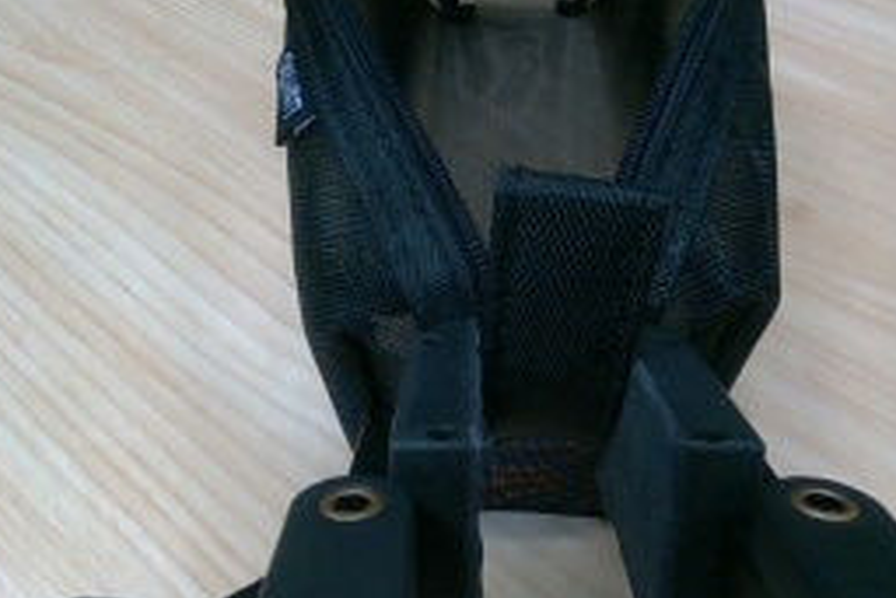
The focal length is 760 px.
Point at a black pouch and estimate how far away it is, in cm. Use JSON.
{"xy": [526, 134], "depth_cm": 22.4}
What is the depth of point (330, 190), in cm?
10.4
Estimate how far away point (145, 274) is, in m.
0.20
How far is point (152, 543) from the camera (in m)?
0.15
